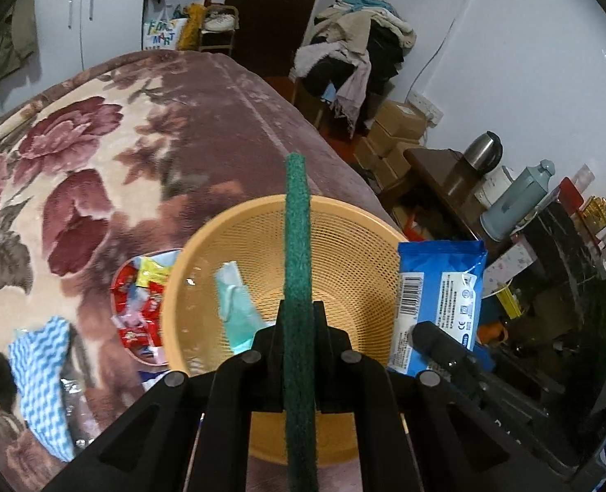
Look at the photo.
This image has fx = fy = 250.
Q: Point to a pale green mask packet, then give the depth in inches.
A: (236, 300), 8.8 inches
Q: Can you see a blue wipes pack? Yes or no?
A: Yes
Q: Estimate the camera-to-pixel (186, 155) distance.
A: Approx. 16.8 inches
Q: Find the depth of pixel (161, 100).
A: Approx. 20.6 inches
